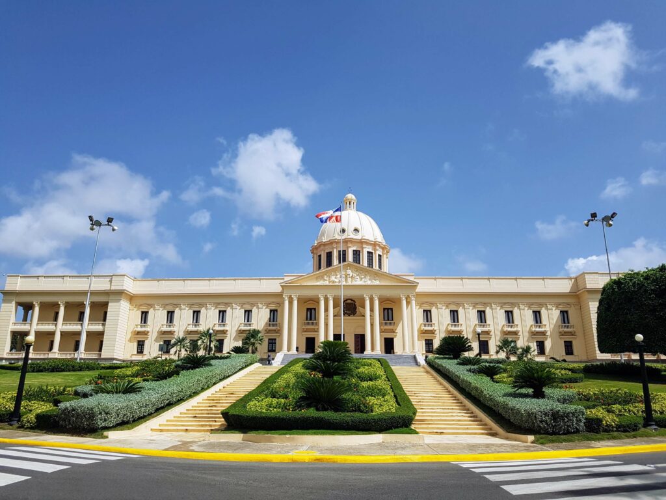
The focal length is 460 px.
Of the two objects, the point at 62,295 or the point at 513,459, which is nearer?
the point at 513,459

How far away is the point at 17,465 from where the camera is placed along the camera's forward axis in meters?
9.27

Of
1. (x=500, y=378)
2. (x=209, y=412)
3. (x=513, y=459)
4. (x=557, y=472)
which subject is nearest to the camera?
(x=557, y=472)

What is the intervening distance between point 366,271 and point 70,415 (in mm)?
36201

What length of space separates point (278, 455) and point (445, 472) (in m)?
4.74

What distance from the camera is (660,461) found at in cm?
1105

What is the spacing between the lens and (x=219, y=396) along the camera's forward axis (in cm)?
2372

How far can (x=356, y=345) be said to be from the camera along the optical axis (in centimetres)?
5162

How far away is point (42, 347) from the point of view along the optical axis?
52969 mm

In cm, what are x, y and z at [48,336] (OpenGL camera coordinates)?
(-3265, -989, -5328)

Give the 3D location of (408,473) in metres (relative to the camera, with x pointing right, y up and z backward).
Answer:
(1.60, -4.71, -9.80)

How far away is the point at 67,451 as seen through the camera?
39.3ft

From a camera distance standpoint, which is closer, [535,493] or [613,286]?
[535,493]

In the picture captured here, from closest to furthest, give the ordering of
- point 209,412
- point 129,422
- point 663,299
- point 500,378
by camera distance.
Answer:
1. point 129,422
2. point 209,412
3. point 500,378
4. point 663,299

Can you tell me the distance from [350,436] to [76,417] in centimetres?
949

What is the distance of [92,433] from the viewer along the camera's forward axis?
1605 cm

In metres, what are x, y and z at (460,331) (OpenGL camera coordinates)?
(13.97, -8.97, -51.03)

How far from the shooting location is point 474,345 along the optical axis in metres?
50.5

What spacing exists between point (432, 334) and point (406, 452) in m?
38.9

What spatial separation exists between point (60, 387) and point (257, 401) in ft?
36.3

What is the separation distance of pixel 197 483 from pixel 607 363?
35579 millimetres

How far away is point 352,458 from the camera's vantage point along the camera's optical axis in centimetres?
1216

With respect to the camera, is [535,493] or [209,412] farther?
[209,412]
